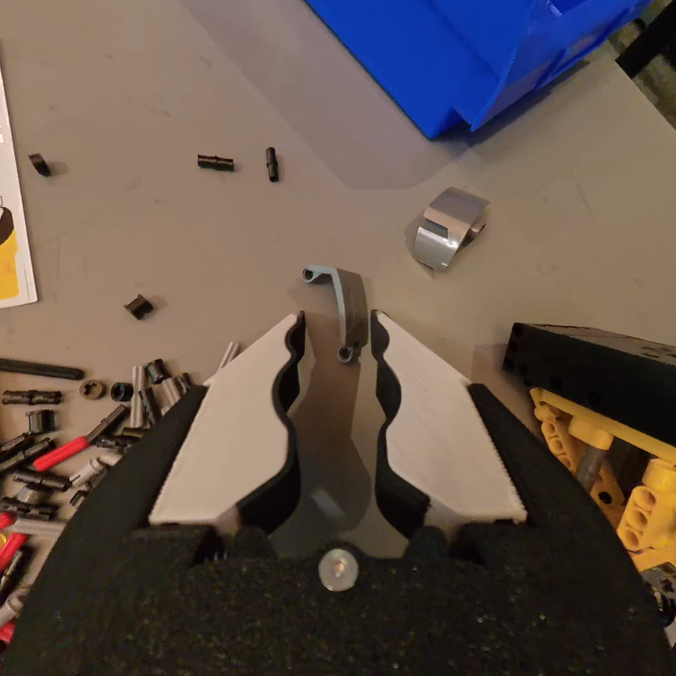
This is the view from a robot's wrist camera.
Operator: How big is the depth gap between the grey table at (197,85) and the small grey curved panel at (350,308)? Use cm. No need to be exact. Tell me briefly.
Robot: 3 centimetres behind.
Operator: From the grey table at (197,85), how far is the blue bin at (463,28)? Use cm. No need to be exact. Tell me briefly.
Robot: It's about 13 centimetres.
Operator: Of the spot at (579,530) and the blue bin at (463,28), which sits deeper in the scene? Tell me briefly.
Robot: The blue bin at (463,28) is further away.
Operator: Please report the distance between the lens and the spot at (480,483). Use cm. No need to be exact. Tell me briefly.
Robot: Estimated at 7 centimetres.
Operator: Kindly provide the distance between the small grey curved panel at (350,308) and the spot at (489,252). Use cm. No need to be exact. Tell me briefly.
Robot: Looks like 10 centimetres.
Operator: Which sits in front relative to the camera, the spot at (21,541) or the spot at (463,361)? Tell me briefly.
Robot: It looks like the spot at (21,541) is nearer.
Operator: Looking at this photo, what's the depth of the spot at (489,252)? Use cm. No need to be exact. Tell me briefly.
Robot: Estimated at 20 centimetres.
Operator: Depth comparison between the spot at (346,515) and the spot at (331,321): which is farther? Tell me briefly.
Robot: The spot at (331,321) is deeper.
